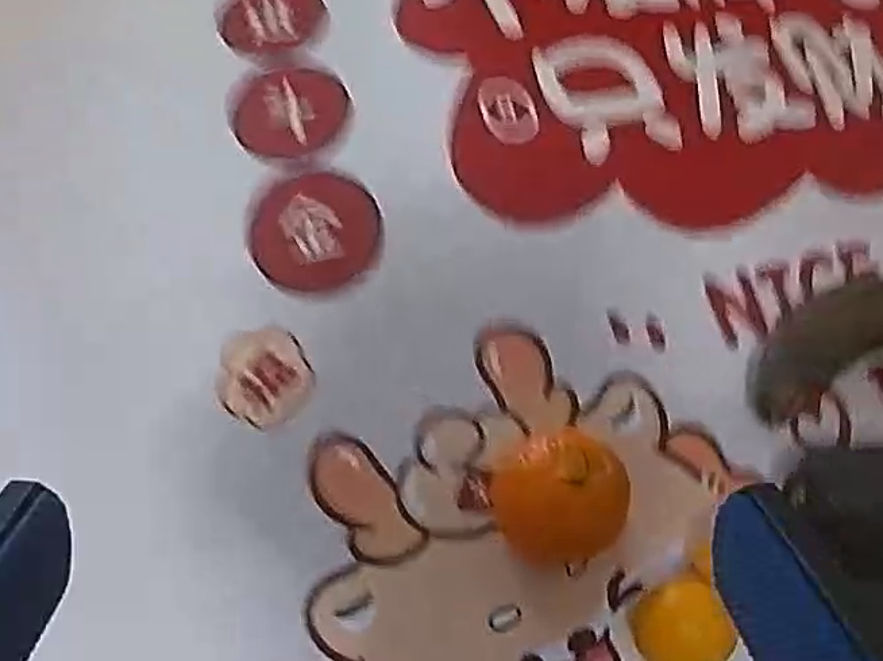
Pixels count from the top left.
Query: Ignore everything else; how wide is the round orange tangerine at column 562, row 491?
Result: Around 4.4 cm, I'd say.
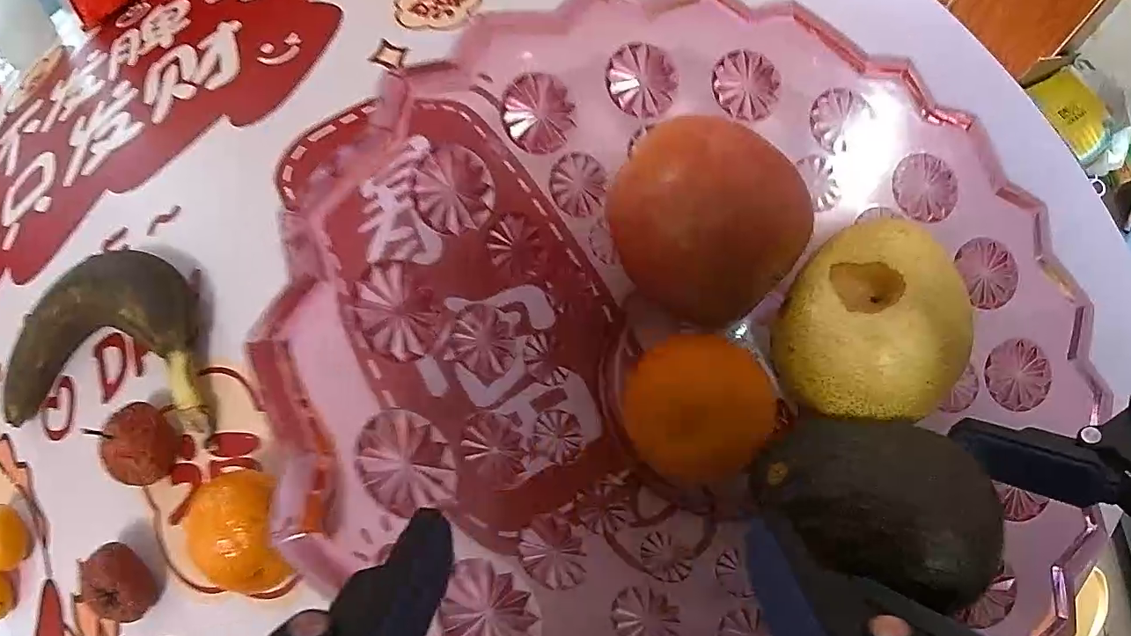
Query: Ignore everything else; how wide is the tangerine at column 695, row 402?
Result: Around 4.2 cm, I'd say.
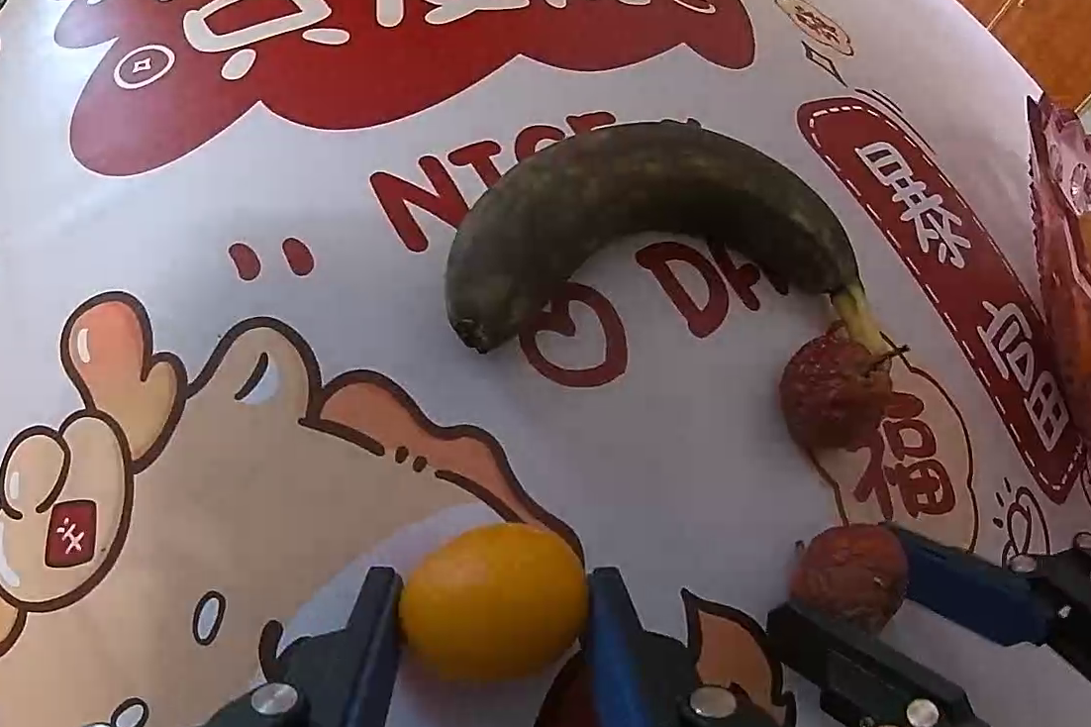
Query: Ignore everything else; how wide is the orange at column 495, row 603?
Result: Around 3.4 cm, I'd say.
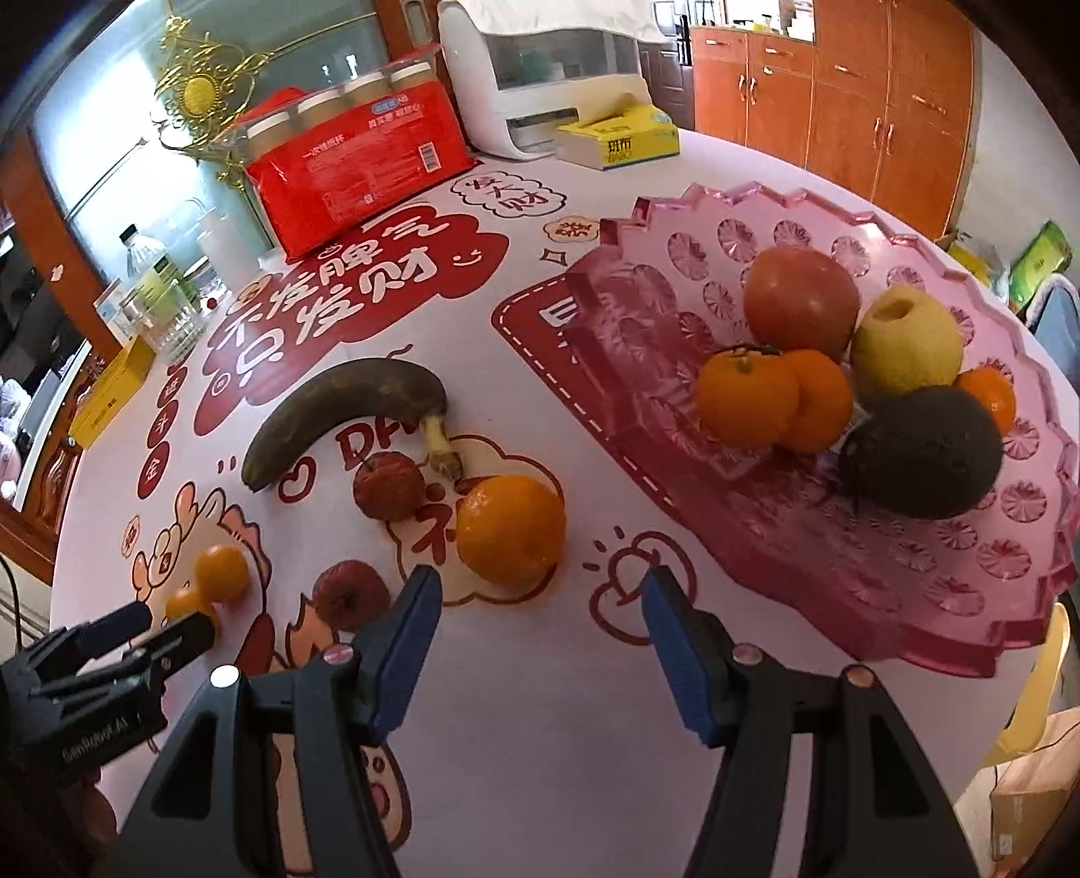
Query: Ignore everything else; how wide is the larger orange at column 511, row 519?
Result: Around 3.8 cm, I'd say.
